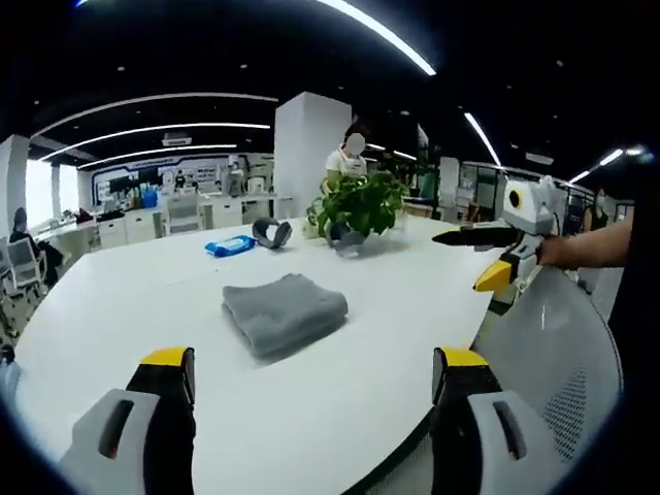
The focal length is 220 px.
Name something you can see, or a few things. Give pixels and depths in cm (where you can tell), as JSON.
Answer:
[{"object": "white table", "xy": [125, 309]}, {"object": "plant", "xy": [358, 203], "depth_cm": 75.8}, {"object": "towel", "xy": [284, 312], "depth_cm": 34.3}]

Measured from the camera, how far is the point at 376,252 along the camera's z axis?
777 millimetres

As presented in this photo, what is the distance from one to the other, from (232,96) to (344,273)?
4210 mm

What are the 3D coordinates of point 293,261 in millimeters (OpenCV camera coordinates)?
(-87, 33, 668)

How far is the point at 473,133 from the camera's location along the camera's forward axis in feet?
11.034

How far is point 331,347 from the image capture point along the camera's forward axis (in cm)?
31.5

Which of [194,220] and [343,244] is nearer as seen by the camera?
[343,244]

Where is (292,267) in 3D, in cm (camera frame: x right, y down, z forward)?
(-8.3, 4.8, 61.9)

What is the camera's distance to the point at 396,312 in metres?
0.408

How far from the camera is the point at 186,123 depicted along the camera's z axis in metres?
3.638

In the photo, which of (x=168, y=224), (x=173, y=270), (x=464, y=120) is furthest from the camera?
(x=464, y=120)

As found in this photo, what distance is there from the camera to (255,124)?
15.146ft

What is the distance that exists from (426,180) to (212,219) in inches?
100.15

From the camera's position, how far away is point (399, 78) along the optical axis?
7.792 feet

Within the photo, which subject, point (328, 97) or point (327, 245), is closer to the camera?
point (327, 245)

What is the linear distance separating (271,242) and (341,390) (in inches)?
24.07

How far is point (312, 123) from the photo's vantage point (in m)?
3.168

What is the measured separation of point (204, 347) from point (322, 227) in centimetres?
63.8
